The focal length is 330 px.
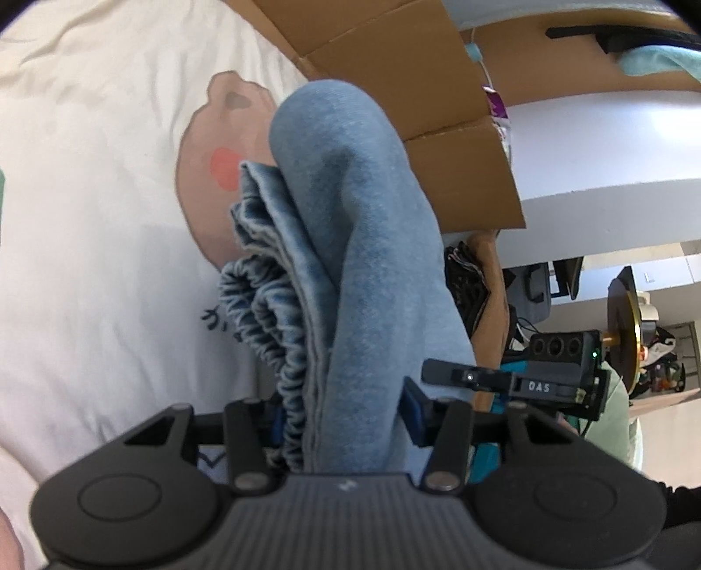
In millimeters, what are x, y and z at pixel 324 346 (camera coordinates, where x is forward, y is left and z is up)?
(121, 8, -13)

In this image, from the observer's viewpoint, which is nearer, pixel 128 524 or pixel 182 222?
pixel 128 524

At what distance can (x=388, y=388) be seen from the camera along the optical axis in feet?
0.34

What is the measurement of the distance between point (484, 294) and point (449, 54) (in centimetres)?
40.9

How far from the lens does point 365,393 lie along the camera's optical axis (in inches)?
3.99

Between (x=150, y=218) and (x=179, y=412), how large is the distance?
0.474ft

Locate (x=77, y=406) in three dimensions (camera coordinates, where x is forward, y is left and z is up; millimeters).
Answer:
(120, 139, -49)

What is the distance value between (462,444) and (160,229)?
20.3cm

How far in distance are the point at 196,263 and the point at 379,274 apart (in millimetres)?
151

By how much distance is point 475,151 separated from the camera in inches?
16.81

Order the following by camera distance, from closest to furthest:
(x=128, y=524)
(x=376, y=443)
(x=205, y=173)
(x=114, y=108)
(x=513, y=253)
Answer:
(x=128, y=524)
(x=376, y=443)
(x=114, y=108)
(x=205, y=173)
(x=513, y=253)

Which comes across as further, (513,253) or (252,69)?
(513,253)

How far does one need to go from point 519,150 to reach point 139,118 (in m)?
0.68

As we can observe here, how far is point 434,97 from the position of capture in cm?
37.6

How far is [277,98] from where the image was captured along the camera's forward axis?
302 mm

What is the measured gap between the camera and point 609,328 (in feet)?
4.05

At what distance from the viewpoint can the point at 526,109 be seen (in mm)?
584

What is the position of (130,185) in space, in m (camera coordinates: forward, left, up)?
(0.160, 0.136, 0.079)

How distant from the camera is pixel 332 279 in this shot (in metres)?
0.12

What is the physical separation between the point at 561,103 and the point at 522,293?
0.64 metres

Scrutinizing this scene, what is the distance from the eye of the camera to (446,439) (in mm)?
78

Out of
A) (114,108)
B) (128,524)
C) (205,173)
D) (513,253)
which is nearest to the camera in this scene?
(128,524)

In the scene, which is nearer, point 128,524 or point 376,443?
point 128,524
